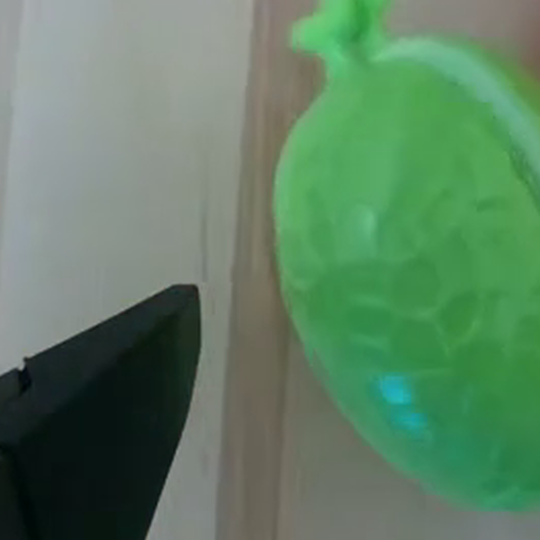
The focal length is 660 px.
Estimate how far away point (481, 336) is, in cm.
8.6
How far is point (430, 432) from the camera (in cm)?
9.1
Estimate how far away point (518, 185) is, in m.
0.09
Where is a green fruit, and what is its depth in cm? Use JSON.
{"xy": [459, 326], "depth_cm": 8.6}
